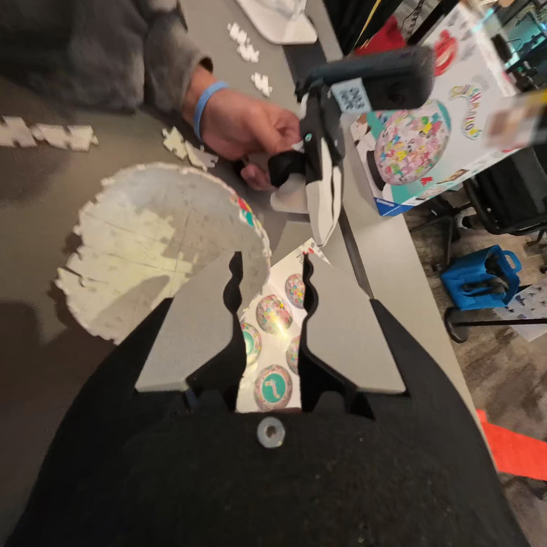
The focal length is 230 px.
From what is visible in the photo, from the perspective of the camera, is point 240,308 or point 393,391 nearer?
point 393,391

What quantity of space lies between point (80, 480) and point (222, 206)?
0.14 meters

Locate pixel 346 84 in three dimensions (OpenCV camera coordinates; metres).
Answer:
(0.068, -0.176, 0.213)

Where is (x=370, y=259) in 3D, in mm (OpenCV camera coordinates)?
(157, -22, 372)

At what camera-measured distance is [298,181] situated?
0.723ft

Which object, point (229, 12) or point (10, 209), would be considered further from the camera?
point (229, 12)

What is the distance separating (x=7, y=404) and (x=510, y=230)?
1.84 meters

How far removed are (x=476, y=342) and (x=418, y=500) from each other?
2.24m

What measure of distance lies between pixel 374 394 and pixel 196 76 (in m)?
0.32

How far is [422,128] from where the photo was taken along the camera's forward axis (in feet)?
1.12

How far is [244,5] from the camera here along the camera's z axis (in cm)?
40.1

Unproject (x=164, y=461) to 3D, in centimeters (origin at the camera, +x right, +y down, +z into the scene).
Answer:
(-2.1, 3.6, 4.5)

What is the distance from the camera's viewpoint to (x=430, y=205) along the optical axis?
166.3cm

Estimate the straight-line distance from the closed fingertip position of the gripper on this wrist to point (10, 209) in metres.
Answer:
0.22

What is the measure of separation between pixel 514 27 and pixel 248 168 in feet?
18.27

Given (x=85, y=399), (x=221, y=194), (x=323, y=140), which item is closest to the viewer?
(x=85, y=399)

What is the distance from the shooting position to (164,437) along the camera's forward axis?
4.8 cm

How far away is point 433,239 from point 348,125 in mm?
1702

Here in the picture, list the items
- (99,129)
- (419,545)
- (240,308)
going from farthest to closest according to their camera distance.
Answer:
(99,129) → (240,308) → (419,545)

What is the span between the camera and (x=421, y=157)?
13.66 inches

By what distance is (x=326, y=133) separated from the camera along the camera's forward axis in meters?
0.21

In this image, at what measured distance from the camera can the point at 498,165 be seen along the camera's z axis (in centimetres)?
120.2

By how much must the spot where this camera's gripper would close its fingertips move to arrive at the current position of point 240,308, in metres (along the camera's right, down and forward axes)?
(-0.026, 0.039, 0.040)

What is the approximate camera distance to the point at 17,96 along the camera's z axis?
210mm

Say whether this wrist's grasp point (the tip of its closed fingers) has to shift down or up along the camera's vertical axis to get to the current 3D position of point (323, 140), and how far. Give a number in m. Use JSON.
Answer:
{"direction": "up", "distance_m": 0.109}

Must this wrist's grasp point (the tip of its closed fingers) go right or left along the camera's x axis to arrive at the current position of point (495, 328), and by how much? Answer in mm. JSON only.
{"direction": "right", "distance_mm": 1789}

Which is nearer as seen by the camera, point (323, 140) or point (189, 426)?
point (189, 426)
